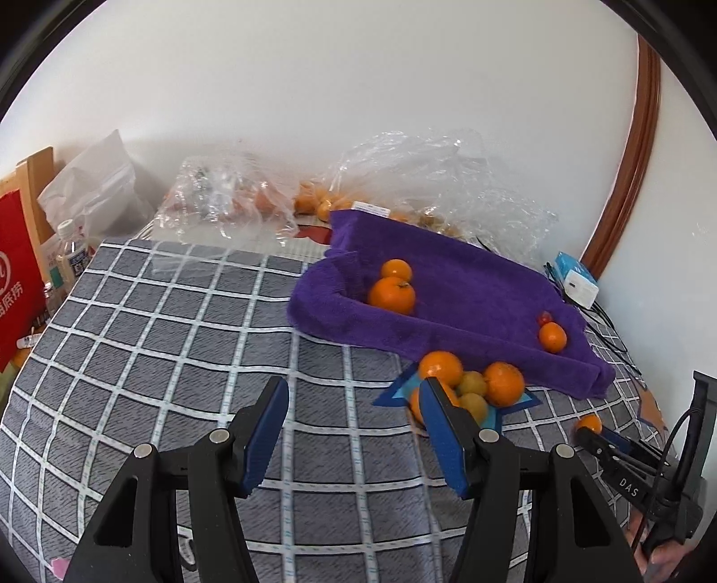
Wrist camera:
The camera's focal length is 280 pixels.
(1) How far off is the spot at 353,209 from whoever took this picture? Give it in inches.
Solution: 15.4
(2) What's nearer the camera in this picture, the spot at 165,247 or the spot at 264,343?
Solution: spot at 264,343
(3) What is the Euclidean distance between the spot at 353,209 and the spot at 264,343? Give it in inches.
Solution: 10.6
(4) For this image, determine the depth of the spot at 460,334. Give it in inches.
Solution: 8.3
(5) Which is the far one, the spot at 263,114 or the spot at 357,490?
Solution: spot at 263,114
